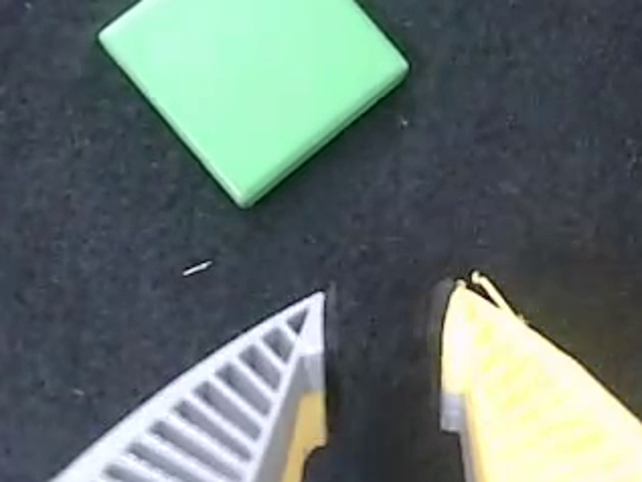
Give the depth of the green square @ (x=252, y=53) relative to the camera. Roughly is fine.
Approximately 5 inches.
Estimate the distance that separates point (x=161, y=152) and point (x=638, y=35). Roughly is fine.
Approximately 3 inches.
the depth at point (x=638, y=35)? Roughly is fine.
Approximately 6 inches.
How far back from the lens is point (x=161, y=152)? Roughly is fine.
Approximately 6 inches.
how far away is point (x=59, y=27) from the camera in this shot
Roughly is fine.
Approximately 6 inches.
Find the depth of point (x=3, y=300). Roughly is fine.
Approximately 6 inches.
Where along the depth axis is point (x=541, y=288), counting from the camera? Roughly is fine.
Approximately 6 inches.
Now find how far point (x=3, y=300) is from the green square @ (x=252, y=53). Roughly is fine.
Approximately 2 inches.
